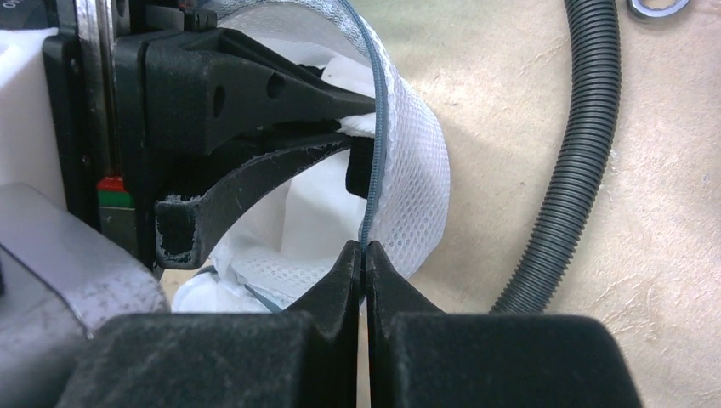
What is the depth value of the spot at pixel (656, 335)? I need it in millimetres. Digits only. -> 198
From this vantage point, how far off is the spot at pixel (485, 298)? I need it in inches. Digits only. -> 9.1
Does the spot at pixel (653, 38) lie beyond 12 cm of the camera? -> yes
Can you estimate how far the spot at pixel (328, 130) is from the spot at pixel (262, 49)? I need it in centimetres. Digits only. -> 4.0
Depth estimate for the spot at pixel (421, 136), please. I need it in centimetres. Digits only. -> 17.5
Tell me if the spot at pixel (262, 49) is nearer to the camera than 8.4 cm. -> no
